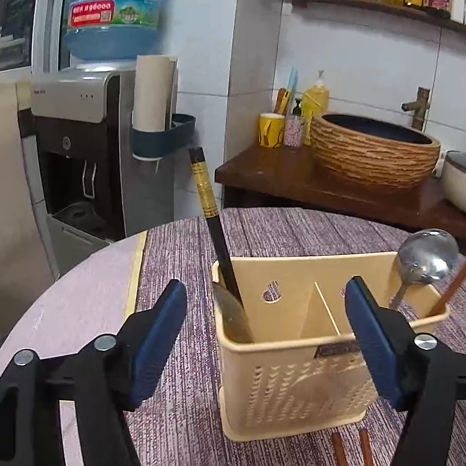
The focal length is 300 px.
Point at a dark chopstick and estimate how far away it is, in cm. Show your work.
Pixel: (197, 157)
Edge pixels: (193, 147), (232, 294)
Size in pixels = √((232 − 193)² + (294 − 147)²) = 152 px
Actual size ≈ 9.2 cm
Depth = focal length × actual size / size in pixels = 300 × 9.2 / 152 = 18.2 cm
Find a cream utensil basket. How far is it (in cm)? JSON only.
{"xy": [302, 378], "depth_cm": 15.2}
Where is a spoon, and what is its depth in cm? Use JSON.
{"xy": [428, 253], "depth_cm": 19.1}
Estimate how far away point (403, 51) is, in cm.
89.3
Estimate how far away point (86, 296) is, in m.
0.32
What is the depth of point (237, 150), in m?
0.89
